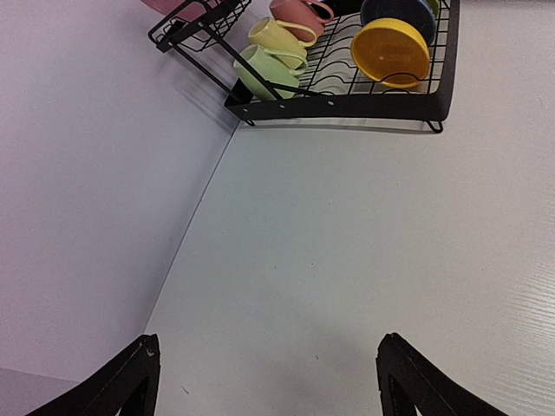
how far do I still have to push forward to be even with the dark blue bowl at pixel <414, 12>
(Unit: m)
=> 0.336m
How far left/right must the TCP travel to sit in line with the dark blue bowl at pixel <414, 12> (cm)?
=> right: 19.8cm
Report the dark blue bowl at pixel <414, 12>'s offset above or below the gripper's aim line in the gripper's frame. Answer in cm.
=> up: 18.8cm
